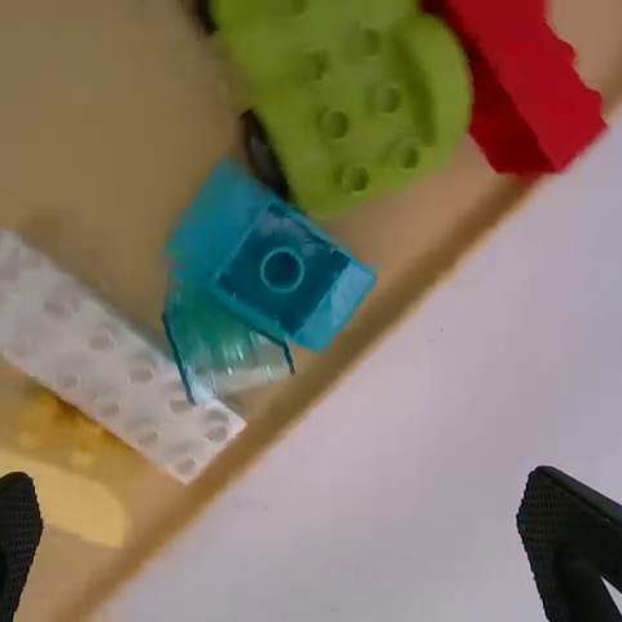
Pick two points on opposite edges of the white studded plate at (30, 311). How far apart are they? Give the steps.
Physical span ≈ 3.2 cm
Edge pixels: (69, 400), (127, 323)
Span in the image = √((127 − 69)² + (400 − 323)²) = 96 px
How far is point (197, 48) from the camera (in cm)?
14.8
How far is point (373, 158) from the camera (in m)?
0.14
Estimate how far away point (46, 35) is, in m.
0.14
